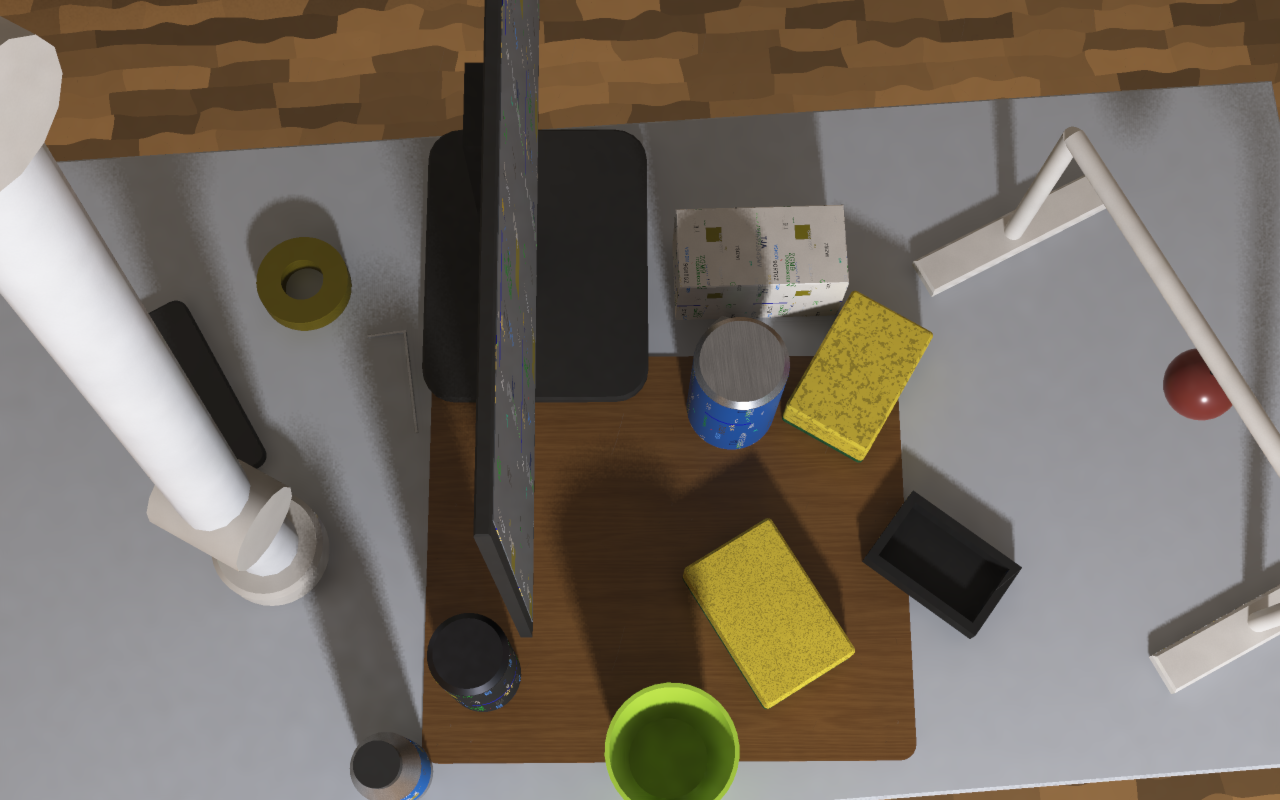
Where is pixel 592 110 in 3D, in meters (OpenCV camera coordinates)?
(-0.066, -0.399, 2.231)

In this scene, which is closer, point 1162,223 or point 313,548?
point 313,548

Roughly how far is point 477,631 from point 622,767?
15.4 centimetres

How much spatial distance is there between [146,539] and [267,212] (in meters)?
0.268

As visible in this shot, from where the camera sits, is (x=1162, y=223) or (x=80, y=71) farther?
(x=80, y=71)

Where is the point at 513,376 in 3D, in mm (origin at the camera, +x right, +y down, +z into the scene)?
(-70, -13, 891)

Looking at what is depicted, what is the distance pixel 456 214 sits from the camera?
124.4 cm

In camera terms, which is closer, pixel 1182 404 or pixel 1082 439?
pixel 1182 404

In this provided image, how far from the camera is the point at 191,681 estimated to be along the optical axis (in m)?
1.159

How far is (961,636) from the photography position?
3.852 feet

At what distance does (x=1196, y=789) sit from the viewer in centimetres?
199.6

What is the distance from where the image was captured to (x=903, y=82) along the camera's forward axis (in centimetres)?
224.7

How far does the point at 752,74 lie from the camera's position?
2248mm

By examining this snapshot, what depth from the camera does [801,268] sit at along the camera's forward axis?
1.169m

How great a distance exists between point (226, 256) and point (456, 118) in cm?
102.0

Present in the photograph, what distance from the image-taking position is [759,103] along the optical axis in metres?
2.236

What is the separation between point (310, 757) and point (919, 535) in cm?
46.7
